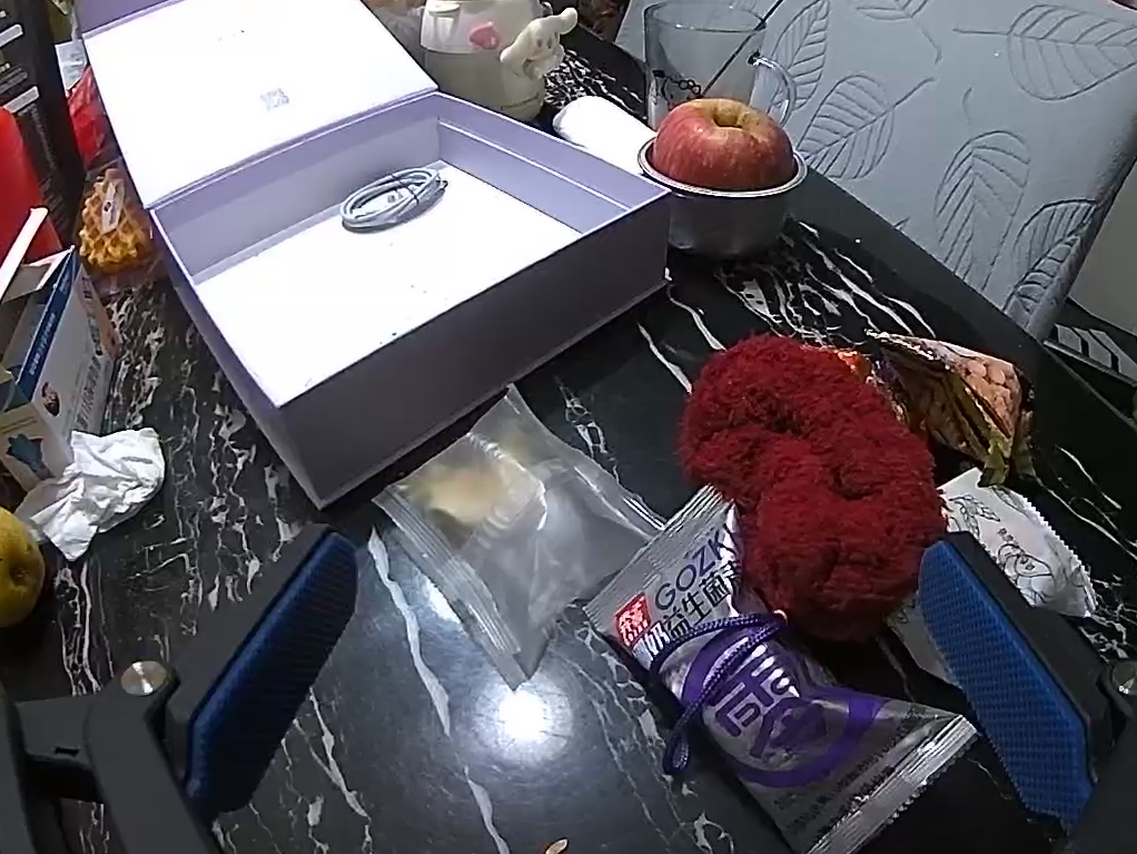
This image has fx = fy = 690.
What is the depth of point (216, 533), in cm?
24.1
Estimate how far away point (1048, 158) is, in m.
0.45
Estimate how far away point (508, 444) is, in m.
0.26
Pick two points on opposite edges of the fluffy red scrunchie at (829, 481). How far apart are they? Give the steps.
Physical size: about 6.4 cm
Edges: (741, 543), (891, 408)
Size in pixels = sqrt((891 - 741)^2 + (543 - 408)^2) = 202 px
